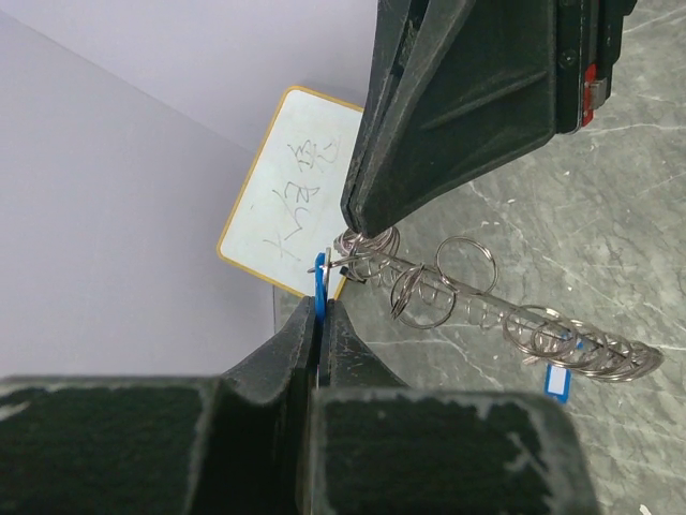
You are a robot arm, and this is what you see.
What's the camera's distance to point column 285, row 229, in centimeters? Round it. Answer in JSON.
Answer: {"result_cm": 65}
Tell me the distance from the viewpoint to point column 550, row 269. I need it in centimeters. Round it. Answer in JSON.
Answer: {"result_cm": 46}
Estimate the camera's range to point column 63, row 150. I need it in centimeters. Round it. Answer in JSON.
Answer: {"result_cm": 57}
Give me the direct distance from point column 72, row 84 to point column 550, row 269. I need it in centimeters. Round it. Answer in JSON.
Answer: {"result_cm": 70}
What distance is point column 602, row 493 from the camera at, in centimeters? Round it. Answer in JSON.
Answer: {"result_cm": 37}
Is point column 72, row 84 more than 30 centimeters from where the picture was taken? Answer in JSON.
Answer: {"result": true}
